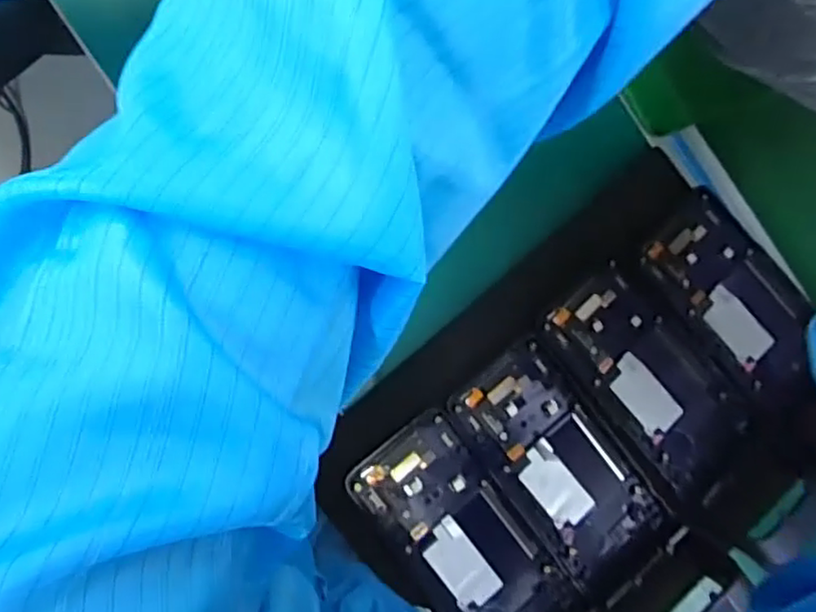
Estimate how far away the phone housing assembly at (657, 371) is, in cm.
44.0
